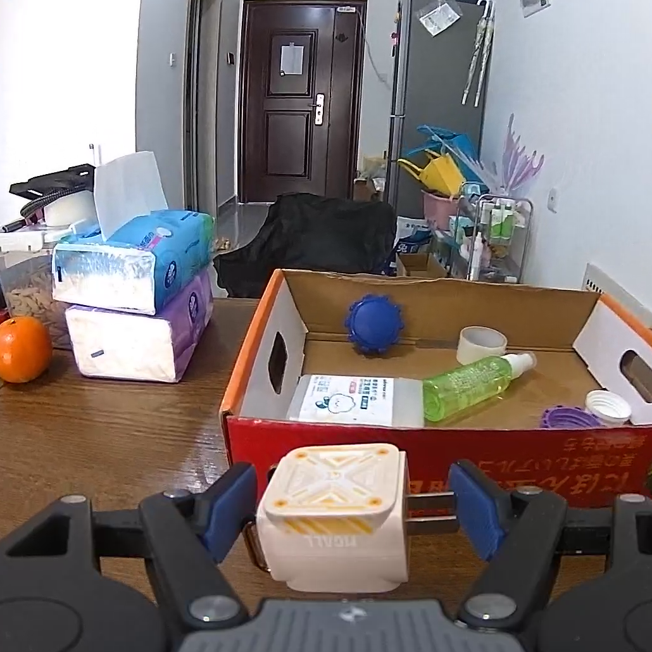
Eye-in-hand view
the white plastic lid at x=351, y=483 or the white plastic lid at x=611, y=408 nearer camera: white plastic lid at x=351, y=483
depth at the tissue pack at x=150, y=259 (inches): 13
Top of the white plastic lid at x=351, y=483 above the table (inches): 5
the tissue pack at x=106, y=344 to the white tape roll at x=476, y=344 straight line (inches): 13
